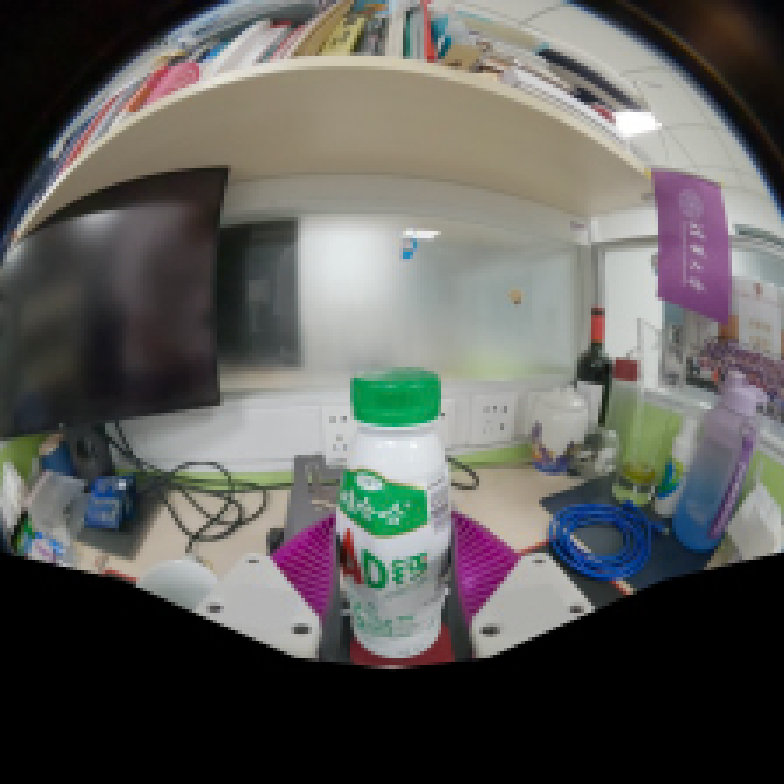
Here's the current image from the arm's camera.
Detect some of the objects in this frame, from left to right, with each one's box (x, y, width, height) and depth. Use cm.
black cable: [108, 424, 182, 129], 35.6 cm
white cup: [136, 560, 81, 49], 14.3 cm
white ceramic jar: [532, 385, 56, 87], 41.1 cm
dark wine bottle: [578, 308, 34, 116], 45.4 cm

